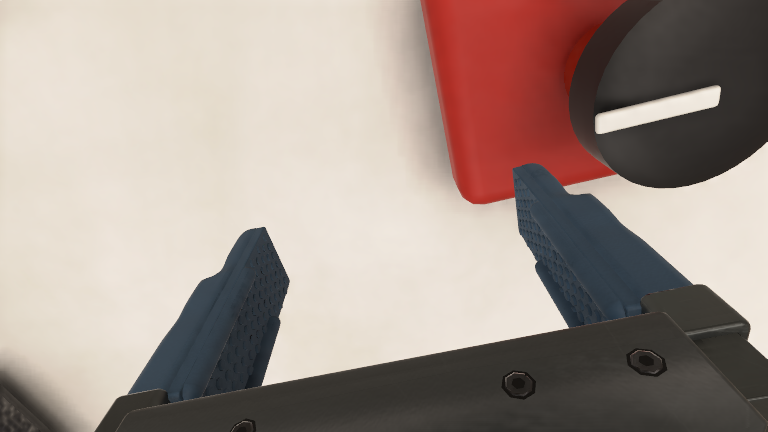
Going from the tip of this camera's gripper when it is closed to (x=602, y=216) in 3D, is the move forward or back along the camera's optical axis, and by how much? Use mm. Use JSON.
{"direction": "back", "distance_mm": 51}

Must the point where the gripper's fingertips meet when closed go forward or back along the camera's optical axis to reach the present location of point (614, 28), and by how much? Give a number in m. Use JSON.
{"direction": "forward", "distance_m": 0.032}

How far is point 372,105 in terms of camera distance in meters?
0.33

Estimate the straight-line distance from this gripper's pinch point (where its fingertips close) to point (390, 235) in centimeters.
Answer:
24.2

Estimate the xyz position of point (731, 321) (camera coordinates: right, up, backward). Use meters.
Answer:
(0.059, -0.018, -0.066)

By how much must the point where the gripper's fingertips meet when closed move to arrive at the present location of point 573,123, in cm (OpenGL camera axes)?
(10.2, 5.6, -6.5)

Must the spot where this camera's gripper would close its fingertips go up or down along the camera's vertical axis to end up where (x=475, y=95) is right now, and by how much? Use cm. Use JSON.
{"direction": "up", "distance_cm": 8.8}

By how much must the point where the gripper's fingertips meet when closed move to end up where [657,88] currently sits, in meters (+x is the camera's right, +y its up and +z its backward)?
(0.123, 0.064, -0.027)

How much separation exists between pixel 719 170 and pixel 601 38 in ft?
0.31

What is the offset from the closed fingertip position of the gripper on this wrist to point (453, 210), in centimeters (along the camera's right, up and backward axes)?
(6.4, 1.0, -22.9)

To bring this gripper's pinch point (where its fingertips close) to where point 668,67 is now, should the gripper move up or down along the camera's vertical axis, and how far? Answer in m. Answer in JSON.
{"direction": "up", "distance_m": 0.072}

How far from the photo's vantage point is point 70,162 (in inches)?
13.94

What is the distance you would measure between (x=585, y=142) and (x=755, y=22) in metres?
0.08

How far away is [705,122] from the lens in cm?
18.8

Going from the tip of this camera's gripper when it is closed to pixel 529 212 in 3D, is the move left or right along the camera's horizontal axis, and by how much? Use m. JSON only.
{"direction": "right", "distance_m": 0.045}

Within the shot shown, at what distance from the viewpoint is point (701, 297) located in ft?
0.23

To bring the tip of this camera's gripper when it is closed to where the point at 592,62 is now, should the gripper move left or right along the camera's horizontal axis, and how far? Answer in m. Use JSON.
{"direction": "right", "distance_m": 0.099}

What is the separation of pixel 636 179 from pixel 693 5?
0.266 ft

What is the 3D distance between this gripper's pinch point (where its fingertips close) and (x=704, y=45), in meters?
0.16

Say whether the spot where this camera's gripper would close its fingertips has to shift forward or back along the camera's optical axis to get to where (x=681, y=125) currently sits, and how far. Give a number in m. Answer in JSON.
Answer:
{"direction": "forward", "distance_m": 0.035}
